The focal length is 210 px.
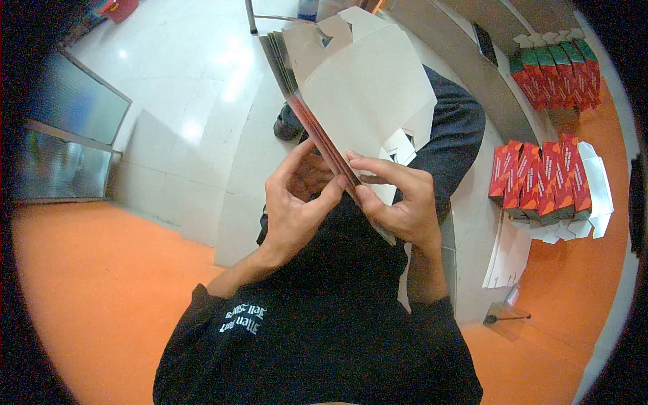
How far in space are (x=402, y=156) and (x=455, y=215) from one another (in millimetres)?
265

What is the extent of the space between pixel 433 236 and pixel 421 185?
2.94 inches

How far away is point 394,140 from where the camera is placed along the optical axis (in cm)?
35.2

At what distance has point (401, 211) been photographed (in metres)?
0.201

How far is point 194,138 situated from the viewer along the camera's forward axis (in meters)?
0.870

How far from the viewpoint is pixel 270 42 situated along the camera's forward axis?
113 mm

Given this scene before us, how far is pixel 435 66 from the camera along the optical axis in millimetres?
466

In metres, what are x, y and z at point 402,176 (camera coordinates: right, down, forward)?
(0.070, -0.028, 0.187)

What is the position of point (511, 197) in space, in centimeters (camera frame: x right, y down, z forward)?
(51.2, -2.2, 40.9)

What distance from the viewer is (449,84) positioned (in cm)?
35.4

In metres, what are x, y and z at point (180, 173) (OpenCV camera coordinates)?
(-0.791, -0.170, 0.886)

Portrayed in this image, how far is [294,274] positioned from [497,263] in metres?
0.724

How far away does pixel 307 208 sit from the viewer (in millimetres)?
190

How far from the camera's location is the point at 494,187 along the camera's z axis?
480 mm

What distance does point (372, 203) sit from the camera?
0.199m
